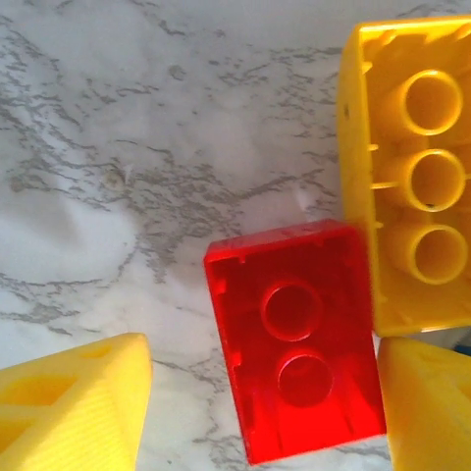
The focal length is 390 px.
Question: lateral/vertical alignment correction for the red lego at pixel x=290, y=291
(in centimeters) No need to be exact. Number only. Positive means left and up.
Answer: (-1, +2)

